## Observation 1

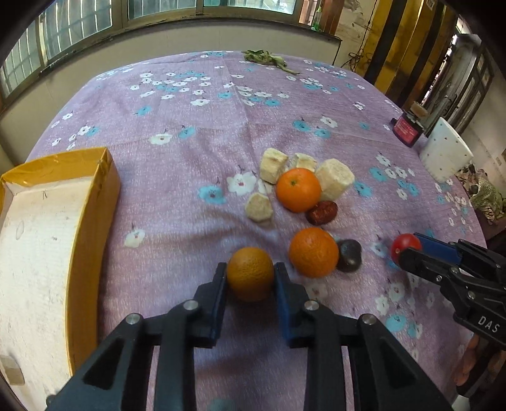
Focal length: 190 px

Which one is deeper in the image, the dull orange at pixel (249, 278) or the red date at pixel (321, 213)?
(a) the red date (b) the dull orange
a
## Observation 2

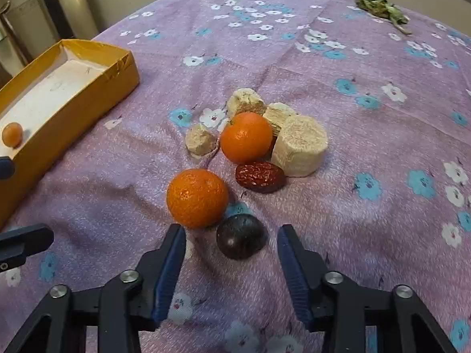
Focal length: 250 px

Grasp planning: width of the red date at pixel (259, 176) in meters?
0.020 meters.
